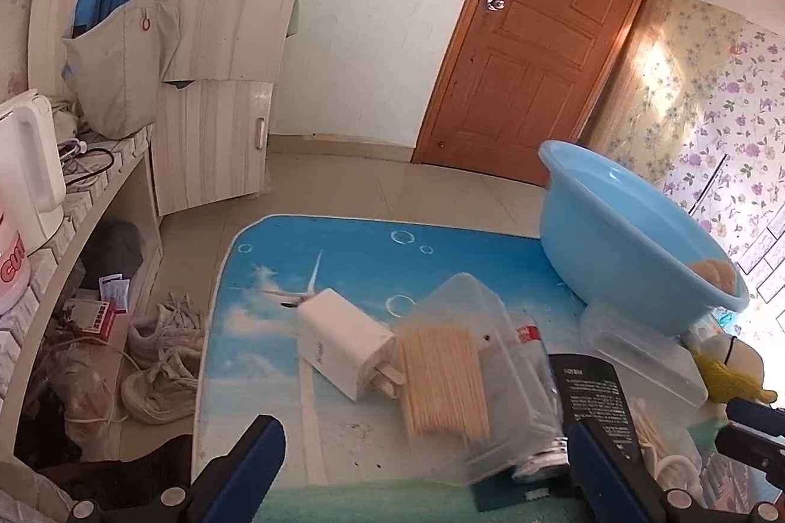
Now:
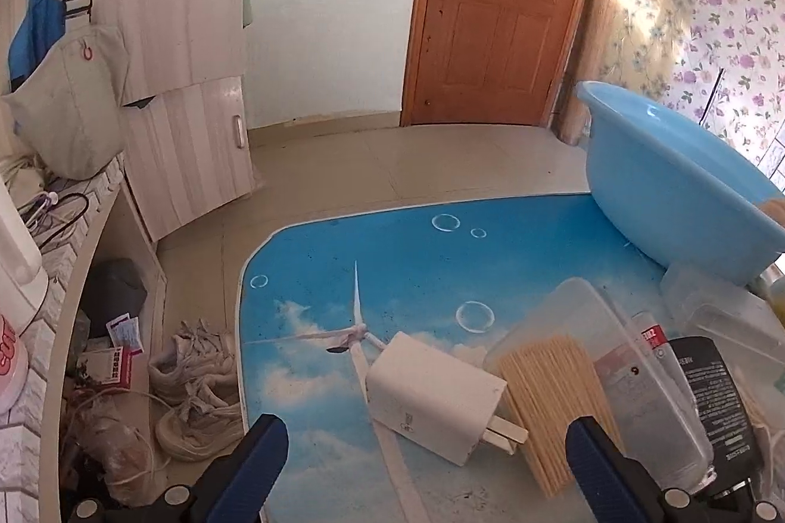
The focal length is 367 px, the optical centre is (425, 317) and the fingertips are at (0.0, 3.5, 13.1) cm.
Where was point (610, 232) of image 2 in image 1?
[548, 271]
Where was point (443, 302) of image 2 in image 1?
[380, 291]
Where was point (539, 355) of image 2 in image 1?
[435, 333]
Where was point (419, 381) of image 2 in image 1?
[333, 319]
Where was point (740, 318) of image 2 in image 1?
[645, 352]
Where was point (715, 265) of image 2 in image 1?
[637, 309]
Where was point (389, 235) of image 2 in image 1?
[354, 237]
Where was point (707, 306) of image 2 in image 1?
[608, 333]
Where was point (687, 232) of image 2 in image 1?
[610, 275]
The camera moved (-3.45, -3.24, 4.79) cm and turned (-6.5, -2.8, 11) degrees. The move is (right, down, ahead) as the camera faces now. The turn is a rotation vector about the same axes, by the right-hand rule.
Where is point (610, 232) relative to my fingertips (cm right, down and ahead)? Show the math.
In image 1: (548, 271)
Lens distortion: too large to triangulate
Depth by eye ≈ 26.5 cm
Right of the camera ≈ 15.0 cm
Down from the camera ≈ -6.9 cm
From the fingertips = (right, down, depth) − fingertips = (15.0, -6.9, 26.5) − (0.0, 3.5, 13.1) = (15.0, -10.4, 13.4) cm
Is that point where the fingertips would close? no
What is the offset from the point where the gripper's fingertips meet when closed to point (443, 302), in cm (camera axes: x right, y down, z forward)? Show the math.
In image 1: (380, 291)
Lens distortion: small
Without the rotation = (380, 291) rotated by (6.5, 2.8, -11) degrees = (389, 257)
Shift in x = 389 − 443 = -54 px
Pixels from centre = 389 − 425 = -36 px
Depth = (focal length × move right − pixels from centre × move ahead) / shift = (367 × (-3.45) − (-36) × 4.79) / (-54) = (-1266.15 − (-172.44)) / (-54) = -1093.71 / (-54) = 20.3 cm
Right of the camera = (x − centre x) × depth / focal length = (443 − 425) × 20.3 / 367 = 1.0 cm
Down from the camera = (y − centre y) × depth / focal length = (302 − 317) × 20.3 / 367 = -0.8 cm
From the fingertips = (right, down, depth) − fingertips = (1.0, -0.8, 20.3) − (0.0, 3.5, 13.1) = (1.0, -4.3, 7.2) cm
Is that point where the fingertips would close? no
